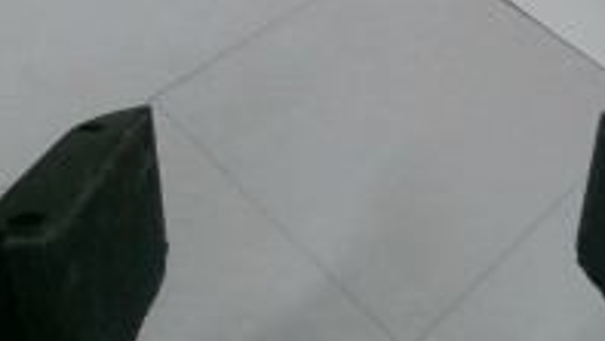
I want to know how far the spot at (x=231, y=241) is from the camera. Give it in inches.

6.1 inches.

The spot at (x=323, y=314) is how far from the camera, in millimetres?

146 millimetres or so.

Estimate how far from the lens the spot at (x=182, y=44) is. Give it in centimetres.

Somewhere near 18.9 centimetres.

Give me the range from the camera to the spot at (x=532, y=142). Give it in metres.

Close to 0.176 metres.

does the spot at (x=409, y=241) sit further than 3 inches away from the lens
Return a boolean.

True

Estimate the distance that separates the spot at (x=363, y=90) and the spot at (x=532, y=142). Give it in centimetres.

It comes to 4.7 centimetres.

